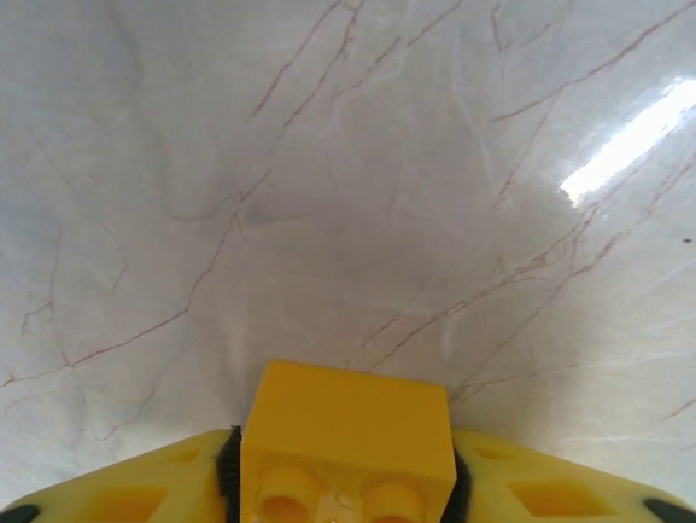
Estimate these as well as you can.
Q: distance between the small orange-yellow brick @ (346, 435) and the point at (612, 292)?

45 millimeters

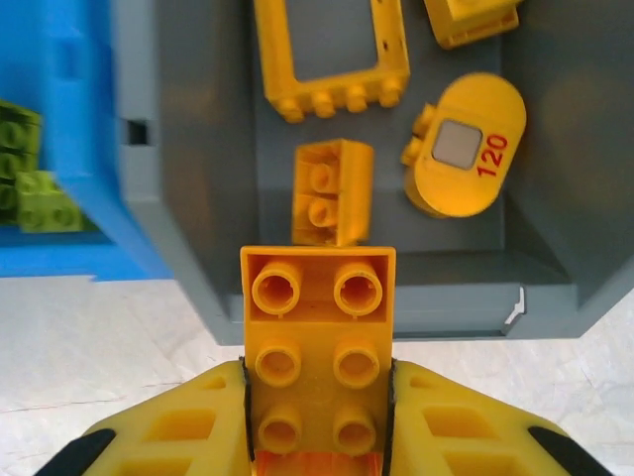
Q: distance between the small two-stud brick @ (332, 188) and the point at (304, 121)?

48 millimeters

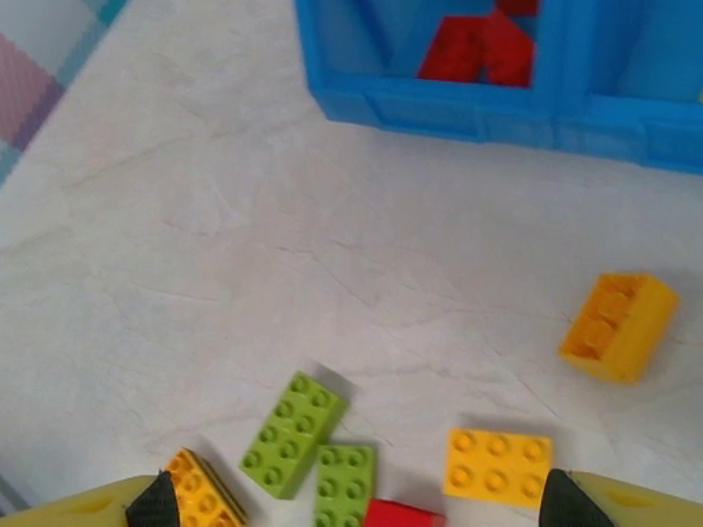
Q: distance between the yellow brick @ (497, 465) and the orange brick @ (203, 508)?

163 millimeters

